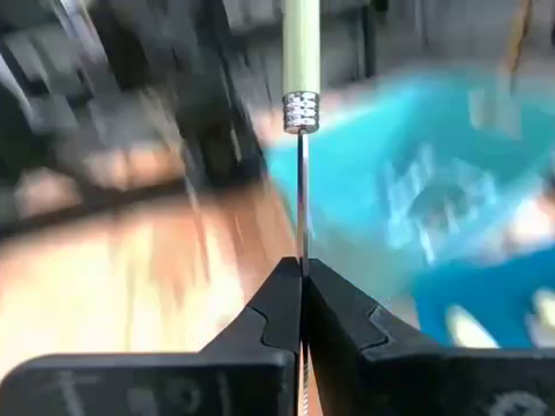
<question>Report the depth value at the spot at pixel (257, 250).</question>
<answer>It's roughly 455 mm from the lens.</answer>
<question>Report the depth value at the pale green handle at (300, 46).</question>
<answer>It's roughly 95 mm from the lens.</answer>
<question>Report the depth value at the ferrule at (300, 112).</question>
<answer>It's roughly 96 mm from the lens.</answer>
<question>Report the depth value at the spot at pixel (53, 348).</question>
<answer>It's roughly 388 mm from the lens.</answer>
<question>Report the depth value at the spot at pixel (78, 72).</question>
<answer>It's roughly 230 mm from the lens.</answer>
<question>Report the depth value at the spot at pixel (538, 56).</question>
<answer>It's roughly 2717 mm from the lens.</answer>
